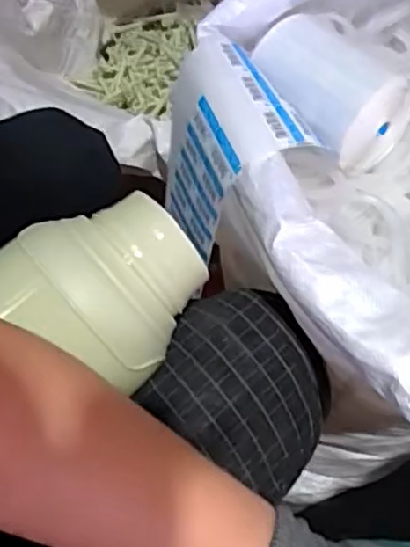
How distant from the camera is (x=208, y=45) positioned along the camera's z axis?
0.478 meters

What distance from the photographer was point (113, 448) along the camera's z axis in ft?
1.062

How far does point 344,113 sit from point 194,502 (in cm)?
28.0

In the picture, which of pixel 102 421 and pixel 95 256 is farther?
pixel 95 256

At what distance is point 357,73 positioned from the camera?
466mm

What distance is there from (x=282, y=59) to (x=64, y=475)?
0.336 meters

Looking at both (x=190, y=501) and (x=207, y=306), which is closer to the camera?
(x=190, y=501)

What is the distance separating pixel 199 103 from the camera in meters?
0.468

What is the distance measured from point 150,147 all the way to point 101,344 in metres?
0.436

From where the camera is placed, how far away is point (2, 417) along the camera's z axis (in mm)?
313

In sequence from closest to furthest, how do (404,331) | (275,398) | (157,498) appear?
1. (157,498)
2. (404,331)
3. (275,398)

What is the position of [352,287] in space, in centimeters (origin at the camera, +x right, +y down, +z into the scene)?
(9.2, 0.8, 40.1)

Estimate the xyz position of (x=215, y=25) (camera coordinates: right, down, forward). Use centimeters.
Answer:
(0.8, -19.2, 48.7)

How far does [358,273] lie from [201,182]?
140 millimetres

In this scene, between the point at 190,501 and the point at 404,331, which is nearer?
the point at 190,501

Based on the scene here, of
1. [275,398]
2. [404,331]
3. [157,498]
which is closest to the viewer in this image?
[157,498]

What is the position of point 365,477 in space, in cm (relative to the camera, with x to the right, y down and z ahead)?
(19.2, 23.6, 78.6)

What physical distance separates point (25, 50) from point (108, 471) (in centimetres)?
87.6

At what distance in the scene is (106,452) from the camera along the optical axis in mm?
321

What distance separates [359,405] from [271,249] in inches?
6.71

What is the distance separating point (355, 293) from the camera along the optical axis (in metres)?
0.399

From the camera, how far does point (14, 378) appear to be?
0.322 metres

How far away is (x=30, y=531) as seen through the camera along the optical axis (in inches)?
13.16
